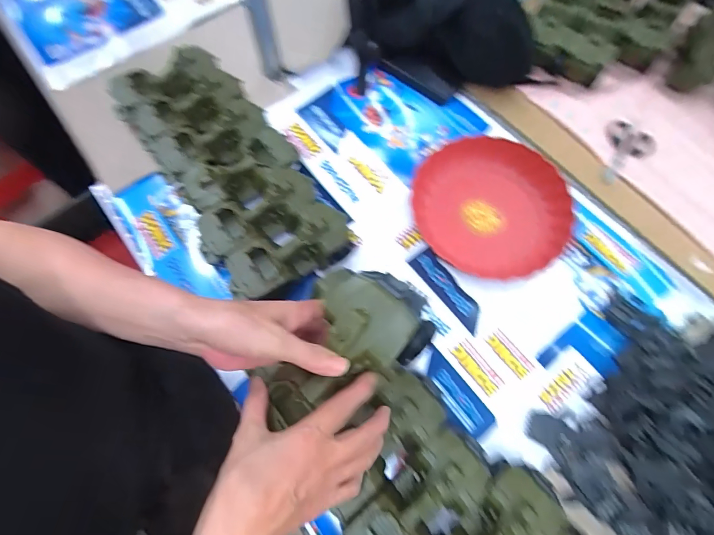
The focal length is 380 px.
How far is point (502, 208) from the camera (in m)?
0.575
